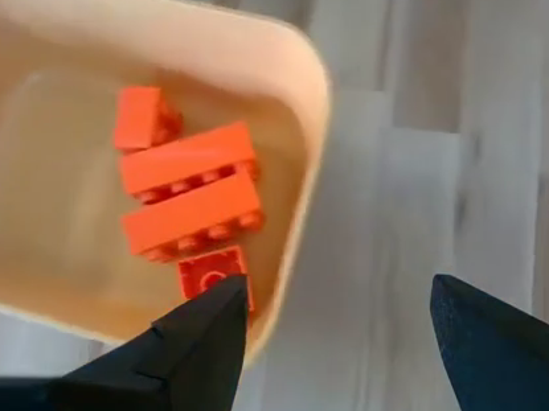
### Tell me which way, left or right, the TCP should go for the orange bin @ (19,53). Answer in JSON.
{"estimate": "left"}

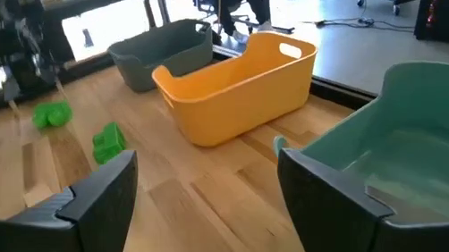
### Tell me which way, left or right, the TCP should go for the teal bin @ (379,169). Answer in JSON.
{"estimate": "right"}

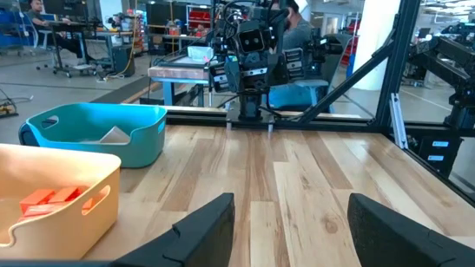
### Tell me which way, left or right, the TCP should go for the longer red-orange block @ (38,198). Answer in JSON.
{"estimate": "left"}

